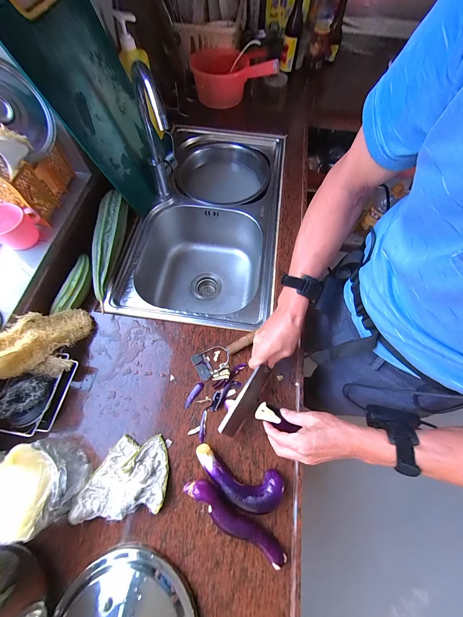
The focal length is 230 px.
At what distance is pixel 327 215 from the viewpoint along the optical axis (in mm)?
365

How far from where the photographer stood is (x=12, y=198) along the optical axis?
486 mm

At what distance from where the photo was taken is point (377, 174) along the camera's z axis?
304 mm

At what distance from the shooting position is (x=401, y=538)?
155.1 cm

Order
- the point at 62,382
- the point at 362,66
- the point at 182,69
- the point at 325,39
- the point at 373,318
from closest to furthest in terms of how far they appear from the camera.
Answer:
the point at 373,318
the point at 62,382
the point at 182,69
the point at 325,39
the point at 362,66

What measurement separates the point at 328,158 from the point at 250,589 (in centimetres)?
152.5

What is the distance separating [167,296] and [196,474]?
529mm

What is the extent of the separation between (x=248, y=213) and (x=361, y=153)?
0.444m

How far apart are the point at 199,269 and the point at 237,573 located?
2.498 ft

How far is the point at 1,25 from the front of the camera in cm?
39.6

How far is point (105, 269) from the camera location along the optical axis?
551mm

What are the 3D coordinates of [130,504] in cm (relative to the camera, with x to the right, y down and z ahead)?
(-17.2, 33.4, 39.3)

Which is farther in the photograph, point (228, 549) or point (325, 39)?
point (325, 39)

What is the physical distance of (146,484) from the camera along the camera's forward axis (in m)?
0.403

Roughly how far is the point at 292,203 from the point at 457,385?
59.0 centimetres

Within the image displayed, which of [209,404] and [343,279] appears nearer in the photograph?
[343,279]

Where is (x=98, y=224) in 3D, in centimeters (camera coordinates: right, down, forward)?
(-34.1, -21.5, 59.1)

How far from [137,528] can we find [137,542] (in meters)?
0.019

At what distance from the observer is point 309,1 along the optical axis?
84.1cm

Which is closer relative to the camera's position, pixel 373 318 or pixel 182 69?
pixel 373 318

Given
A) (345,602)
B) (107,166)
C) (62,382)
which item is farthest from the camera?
(345,602)

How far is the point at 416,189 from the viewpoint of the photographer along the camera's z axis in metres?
0.253

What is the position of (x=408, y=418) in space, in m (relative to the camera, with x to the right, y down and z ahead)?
(0.282, 0.176, 0.369)
